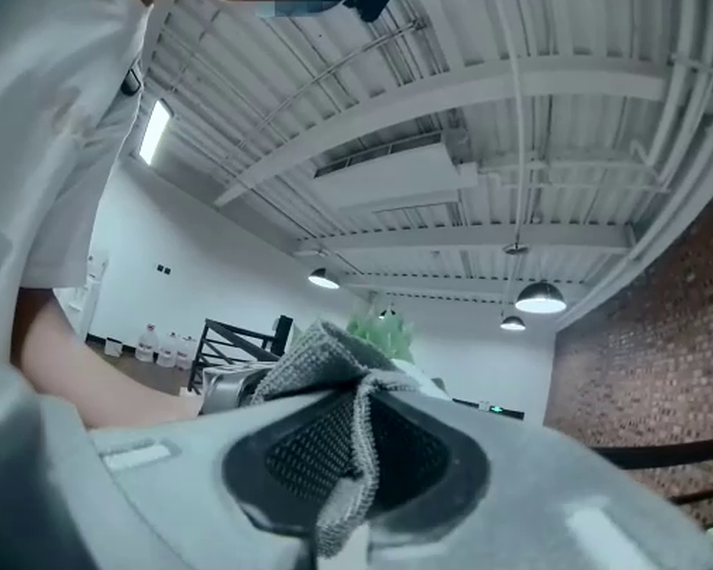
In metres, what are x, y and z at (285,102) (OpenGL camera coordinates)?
(-0.628, 1.572, -1.443)

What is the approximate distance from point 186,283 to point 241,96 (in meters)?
2.771

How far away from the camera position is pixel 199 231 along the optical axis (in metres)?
3.016

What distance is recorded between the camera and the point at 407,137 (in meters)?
1.546

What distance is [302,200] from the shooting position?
2.670 m

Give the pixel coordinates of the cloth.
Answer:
[331, 373]

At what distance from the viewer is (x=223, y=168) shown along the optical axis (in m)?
2.337

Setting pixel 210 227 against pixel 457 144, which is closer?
pixel 457 144

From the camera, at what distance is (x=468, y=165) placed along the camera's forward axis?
1.479 metres

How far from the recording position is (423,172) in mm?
1528

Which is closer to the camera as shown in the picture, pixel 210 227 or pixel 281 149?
pixel 281 149

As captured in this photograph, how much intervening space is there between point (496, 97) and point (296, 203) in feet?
8.236

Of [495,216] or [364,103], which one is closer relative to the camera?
[364,103]

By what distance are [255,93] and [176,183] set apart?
243.4 cm

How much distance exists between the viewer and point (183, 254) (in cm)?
286.1

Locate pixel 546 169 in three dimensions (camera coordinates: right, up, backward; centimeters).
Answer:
(158.7, 96.8, -127.4)

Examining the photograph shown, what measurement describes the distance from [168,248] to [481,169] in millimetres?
4206

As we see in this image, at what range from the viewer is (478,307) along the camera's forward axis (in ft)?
13.928
